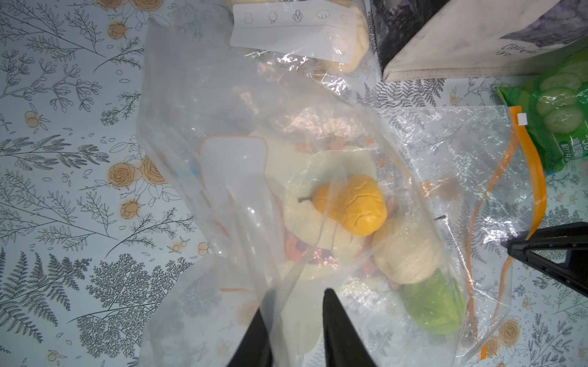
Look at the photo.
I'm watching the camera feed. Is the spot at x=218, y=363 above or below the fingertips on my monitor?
below
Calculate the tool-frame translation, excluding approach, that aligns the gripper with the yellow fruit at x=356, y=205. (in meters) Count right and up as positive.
(+0.063, -0.033)
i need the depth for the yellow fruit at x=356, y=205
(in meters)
0.221
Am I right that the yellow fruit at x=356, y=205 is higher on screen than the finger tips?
yes
